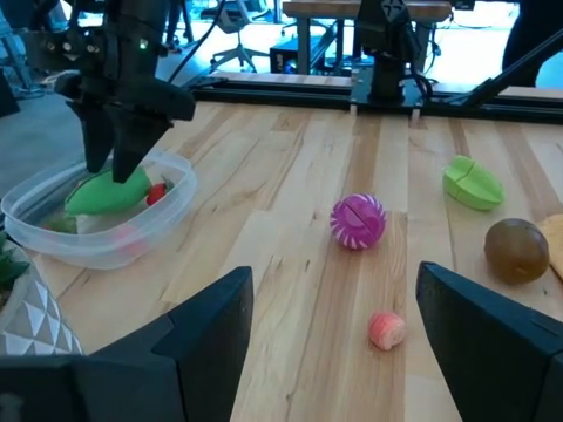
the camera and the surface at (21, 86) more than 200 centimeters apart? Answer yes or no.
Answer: yes
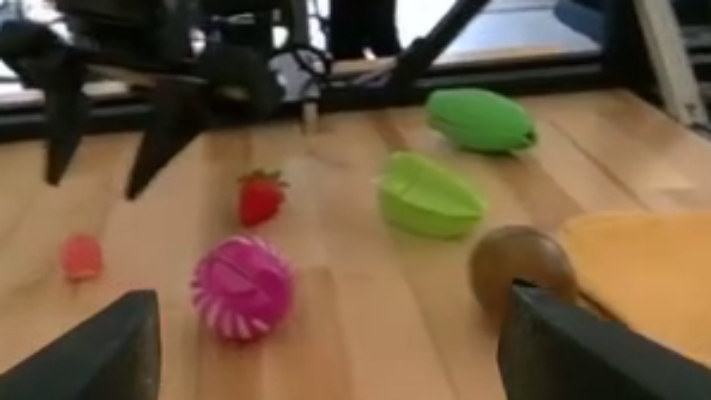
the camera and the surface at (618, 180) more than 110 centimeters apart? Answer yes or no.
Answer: no
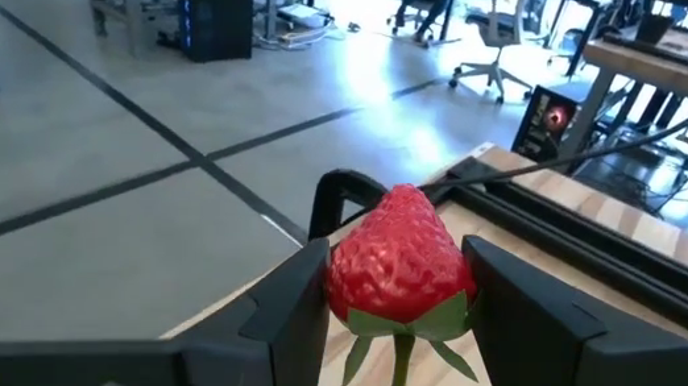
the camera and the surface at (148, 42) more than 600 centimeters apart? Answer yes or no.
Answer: no
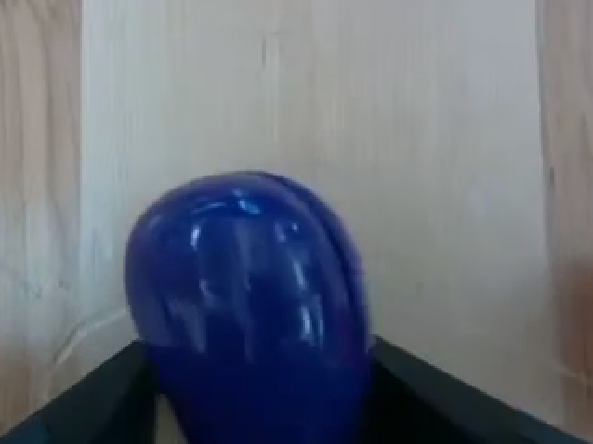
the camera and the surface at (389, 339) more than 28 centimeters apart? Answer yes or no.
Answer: no
